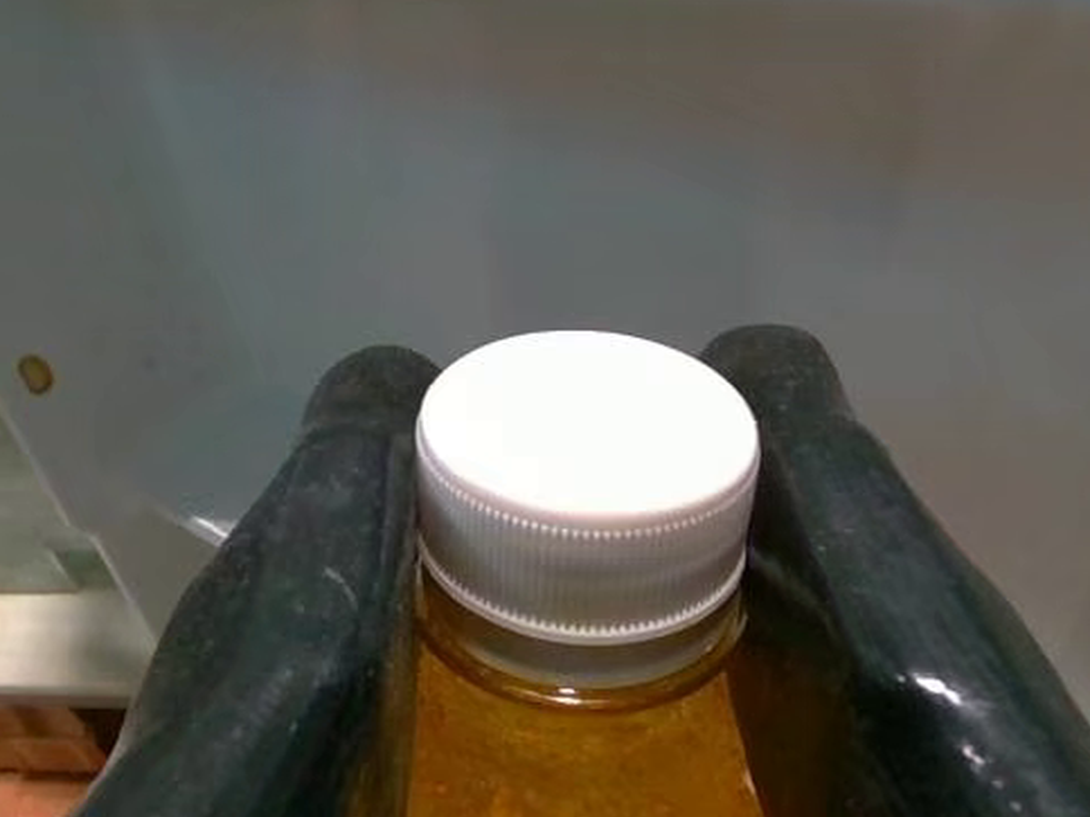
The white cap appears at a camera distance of 6.6 cm.
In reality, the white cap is 2.6 cm wide.
